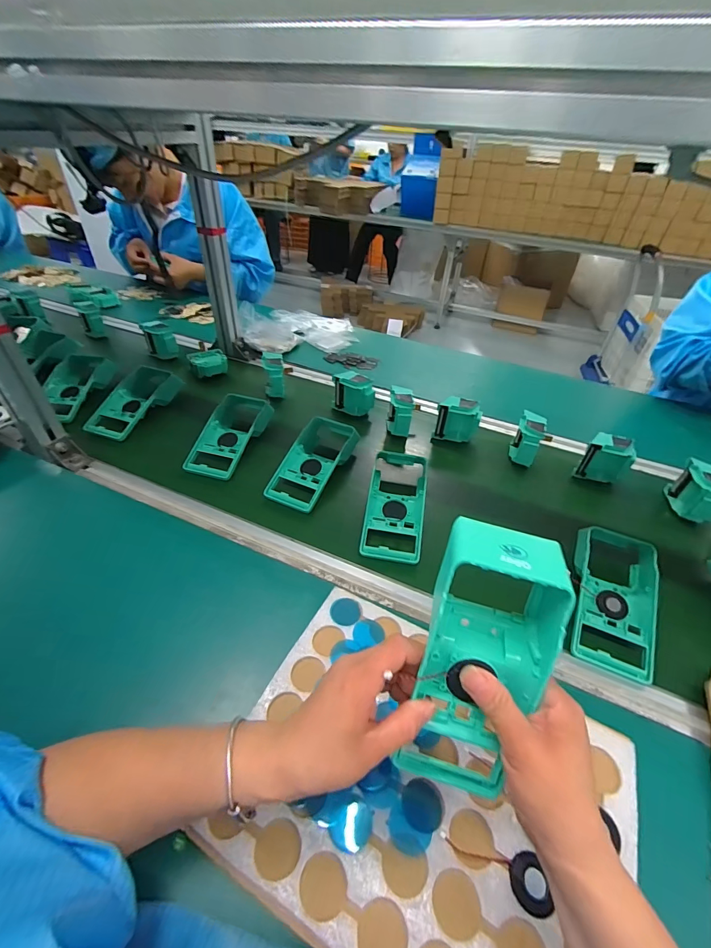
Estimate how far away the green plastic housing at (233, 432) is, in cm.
68.2
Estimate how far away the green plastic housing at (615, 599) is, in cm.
48.5
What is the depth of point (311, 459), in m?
0.61
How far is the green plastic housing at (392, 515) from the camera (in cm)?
57.5
